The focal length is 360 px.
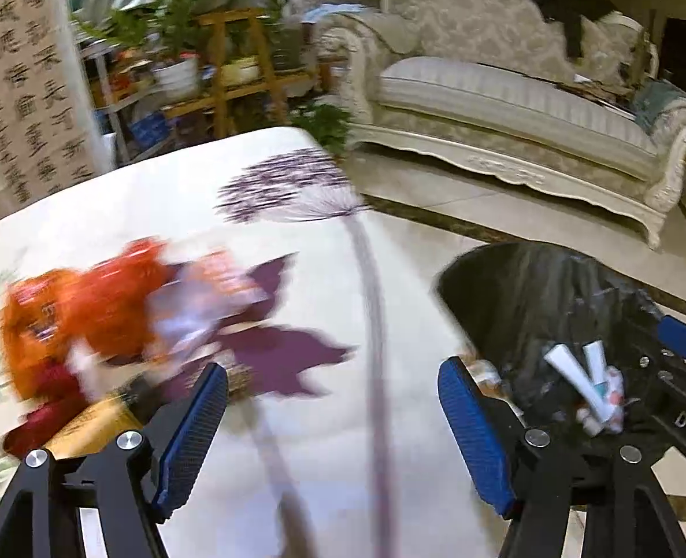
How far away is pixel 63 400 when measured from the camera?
0.13m

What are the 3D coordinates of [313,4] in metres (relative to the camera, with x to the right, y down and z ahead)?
(-0.225, -2.278, 2.300)

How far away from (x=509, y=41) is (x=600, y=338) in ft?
5.99

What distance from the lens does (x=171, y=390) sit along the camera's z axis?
0.515 ft

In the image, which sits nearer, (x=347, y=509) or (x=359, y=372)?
(x=347, y=509)

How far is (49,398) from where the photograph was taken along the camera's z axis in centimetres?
12.6

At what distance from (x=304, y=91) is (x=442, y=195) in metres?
1.57

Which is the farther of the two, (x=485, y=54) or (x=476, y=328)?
(x=485, y=54)

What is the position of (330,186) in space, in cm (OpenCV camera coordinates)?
(-1.0, -7.5, 28.3)

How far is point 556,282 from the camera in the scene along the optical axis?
34.7 centimetres

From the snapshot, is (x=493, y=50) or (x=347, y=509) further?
(x=493, y=50)

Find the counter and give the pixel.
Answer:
(270, 496)

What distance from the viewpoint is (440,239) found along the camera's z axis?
123.0 centimetres

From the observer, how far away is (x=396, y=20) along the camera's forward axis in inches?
58.93

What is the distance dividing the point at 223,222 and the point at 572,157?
1459 mm

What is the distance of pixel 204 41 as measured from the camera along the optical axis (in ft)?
3.22

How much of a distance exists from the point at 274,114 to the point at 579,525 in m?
1.37

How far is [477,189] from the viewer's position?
4.768ft
